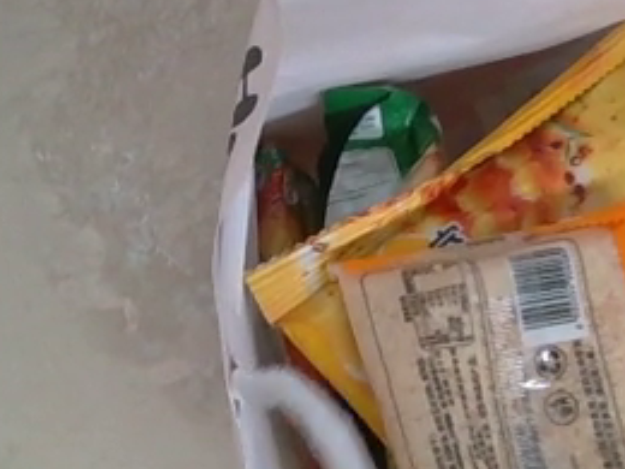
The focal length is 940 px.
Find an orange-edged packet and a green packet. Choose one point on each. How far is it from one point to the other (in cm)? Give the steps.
Orange-edged packet: at (518, 369), depth ≈ 22.2 cm
Green packet: at (383, 133), depth ≈ 25.7 cm
Offset across the image ≈ 6.6 cm
Depth offset = 25.7 - 22.2 = 3.5 cm
Distance = √(offset across the image² + depth offset²) = √(6.6² + 3.5²) = 7.5 cm
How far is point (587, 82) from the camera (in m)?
0.260
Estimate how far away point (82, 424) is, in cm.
38.3
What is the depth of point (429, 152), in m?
0.256
